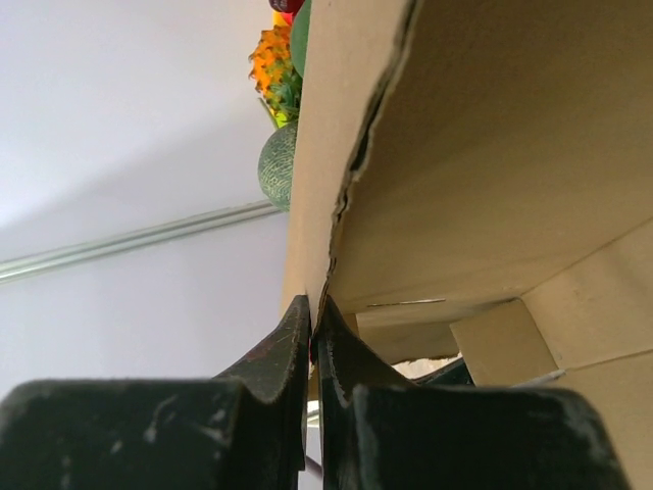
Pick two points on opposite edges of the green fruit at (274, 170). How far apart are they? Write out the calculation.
Actual size ≈ 8.7 cm
Opposite edges: (272, 201), (279, 129)
Size in pixels = √((279 − 272)² + (201 − 129)²) = 72 px
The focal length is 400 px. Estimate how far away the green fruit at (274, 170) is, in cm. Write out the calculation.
Depth = focal length × actual size ÷ size in pixels = 400 × 8.7 ÷ 72 = 48.3 cm
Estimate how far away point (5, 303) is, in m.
0.780
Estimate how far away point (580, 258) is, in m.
0.239
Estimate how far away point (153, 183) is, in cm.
74.0
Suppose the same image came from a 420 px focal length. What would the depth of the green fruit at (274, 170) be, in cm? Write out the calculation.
Depth = focal length × actual size ÷ size in pixels = 420 × 8.7 ÷ 72 = 50.7 cm
